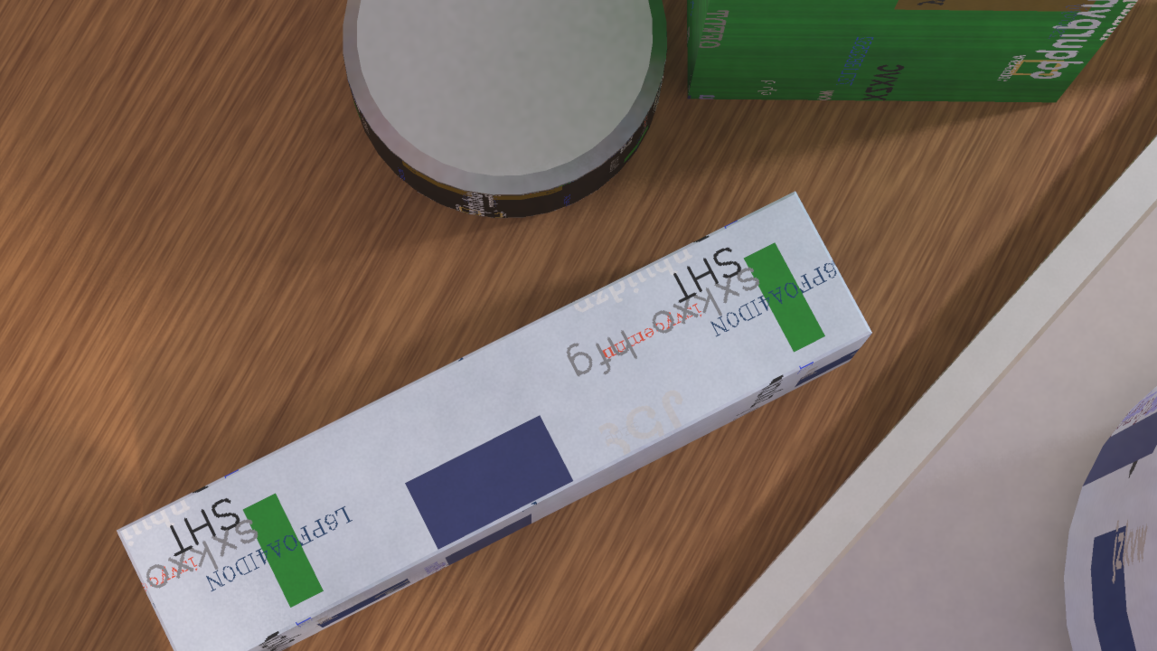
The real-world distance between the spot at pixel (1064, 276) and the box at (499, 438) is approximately 15.8 centimetres.
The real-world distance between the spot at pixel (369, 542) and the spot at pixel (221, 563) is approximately 3.6 centimetres.
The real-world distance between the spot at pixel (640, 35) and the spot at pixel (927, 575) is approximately 31.6 centimetres.
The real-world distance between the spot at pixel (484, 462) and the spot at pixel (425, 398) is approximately 2.2 centimetres.
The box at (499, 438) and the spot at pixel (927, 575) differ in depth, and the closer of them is the spot at pixel (927, 575).
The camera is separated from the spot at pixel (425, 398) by 56.7 centimetres.
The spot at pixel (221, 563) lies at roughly 55.9 centimetres from the camera.
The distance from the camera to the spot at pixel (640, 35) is 59.6 centimetres.
